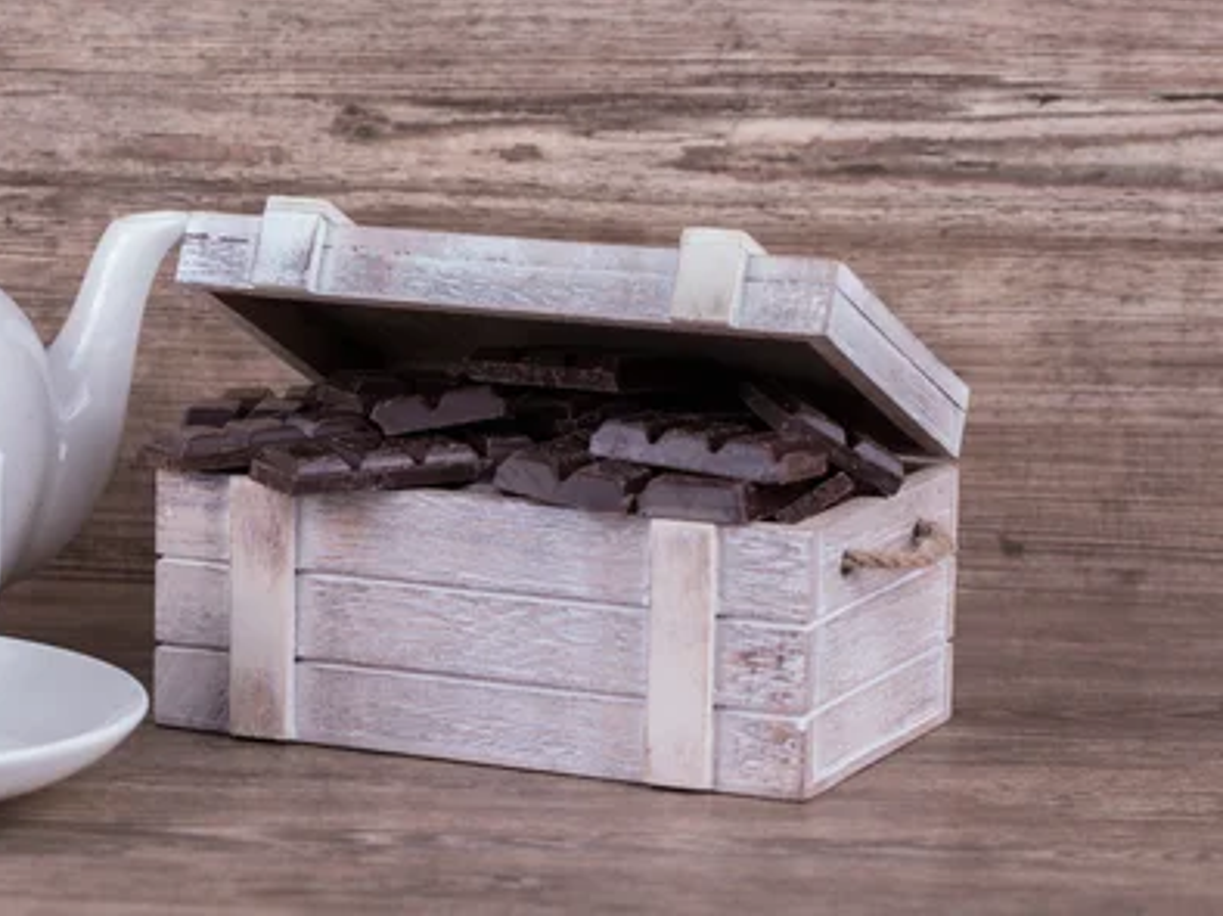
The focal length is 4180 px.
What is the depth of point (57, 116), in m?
1.275
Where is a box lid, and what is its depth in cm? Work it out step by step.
Location: (569, 302)
Edges: (184, 253), (966, 389)
Apparent span = √((966 - 184)² + (389 - 253)²) = 794 px
Real span ≈ 19.7 cm
Distance from the camera = focal length × real span / apparent span = 4180 × 19.7 / 794 = 103.7 cm
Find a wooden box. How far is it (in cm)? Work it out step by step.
Location: (566, 579)
Edges: (162, 485), (951, 572)
Apparent span = √((951 - 162)² + (572 - 485)²) = 794 px
Real span ≈ 19.7 cm
Distance from the camera = focal length × real span / apparent span = 4180 × 19.7 / 794 = 103.7 cm
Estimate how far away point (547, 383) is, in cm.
106.6
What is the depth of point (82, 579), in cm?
128.9
